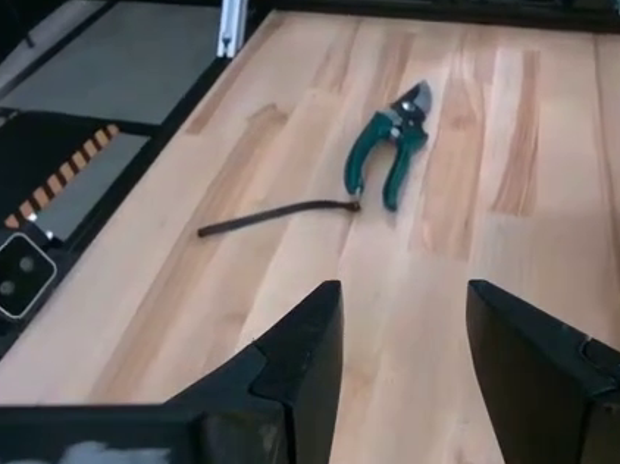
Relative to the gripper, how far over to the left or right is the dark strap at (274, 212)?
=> Left by 0.084 meters.
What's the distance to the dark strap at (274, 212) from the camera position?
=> About 0.365 meters.
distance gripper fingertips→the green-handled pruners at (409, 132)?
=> About 0.308 meters.
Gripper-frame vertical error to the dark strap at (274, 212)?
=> Down by 0.063 meters.
